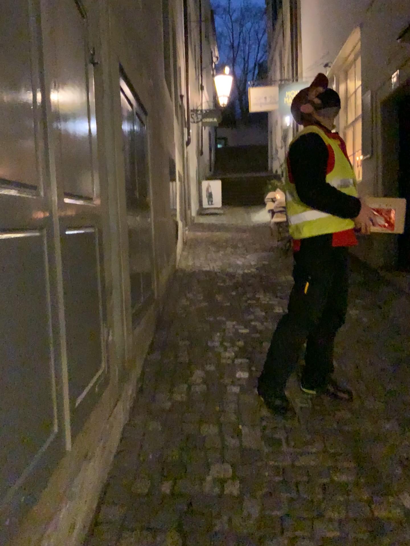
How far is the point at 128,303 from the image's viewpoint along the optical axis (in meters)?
2.54

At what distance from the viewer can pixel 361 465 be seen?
1.98m

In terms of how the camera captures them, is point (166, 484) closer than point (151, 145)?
Yes

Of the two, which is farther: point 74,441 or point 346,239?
point 346,239

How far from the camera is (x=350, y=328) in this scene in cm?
368

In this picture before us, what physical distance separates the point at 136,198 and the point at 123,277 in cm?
140

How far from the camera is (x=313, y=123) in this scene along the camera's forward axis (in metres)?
2.37

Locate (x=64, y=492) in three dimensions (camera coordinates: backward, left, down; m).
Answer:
(-1.40, 0.43, 0.69)

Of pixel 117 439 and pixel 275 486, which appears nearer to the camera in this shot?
pixel 275 486

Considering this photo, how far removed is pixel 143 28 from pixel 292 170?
2509 mm

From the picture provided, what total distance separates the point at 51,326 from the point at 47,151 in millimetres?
510

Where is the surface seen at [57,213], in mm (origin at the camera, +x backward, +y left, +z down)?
(-1404, 451, -166)

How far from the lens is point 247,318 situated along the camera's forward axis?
400 cm

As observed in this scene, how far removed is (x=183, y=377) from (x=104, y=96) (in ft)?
5.51

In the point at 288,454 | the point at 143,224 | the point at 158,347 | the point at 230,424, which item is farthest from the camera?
the point at 143,224

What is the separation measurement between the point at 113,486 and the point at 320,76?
7.43 feet

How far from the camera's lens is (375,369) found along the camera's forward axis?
294 cm

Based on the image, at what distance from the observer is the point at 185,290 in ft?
15.6

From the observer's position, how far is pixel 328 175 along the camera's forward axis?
2299mm

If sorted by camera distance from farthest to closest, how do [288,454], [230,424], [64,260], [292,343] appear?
[292,343]
[230,424]
[288,454]
[64,260]

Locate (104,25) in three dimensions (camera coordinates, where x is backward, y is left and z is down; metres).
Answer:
(-2.23, 0.49, -1.18)

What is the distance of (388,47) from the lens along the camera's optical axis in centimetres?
390

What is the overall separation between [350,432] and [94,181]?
168cm
